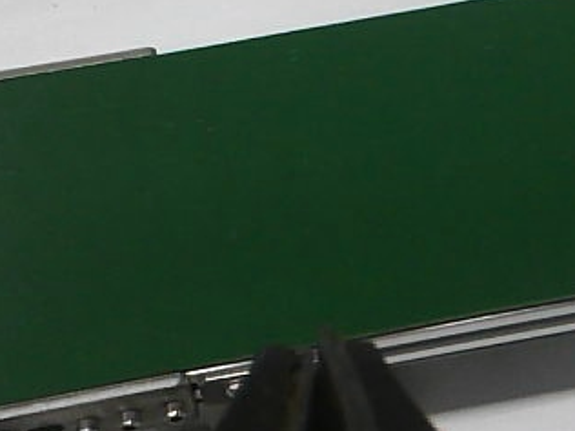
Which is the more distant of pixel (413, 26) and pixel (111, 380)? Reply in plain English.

Between pixel (111, 380) and pixel (413, 26), the one that lies farther from the camera is pixel (413, 26).

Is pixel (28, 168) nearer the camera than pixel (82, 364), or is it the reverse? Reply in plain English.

In this photo, of pixel (28, 168) and pixel (82, 364), the one closer to the camera is pixel (82, 364).

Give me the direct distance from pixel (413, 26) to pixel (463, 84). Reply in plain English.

The estimated distance from pixel (463, 84) to pixel (413, 26) is 1.5 inches.

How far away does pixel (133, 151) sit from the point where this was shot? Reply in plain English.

From the viewpoint of this photo, pixel (133, 151) is 14.0 inches away.

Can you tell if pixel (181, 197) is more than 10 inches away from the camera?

yes

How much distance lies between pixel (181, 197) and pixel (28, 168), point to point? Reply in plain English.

A string stretched from pixel (181, 197) to pixel (28, 168) would measure 2.5 inches.

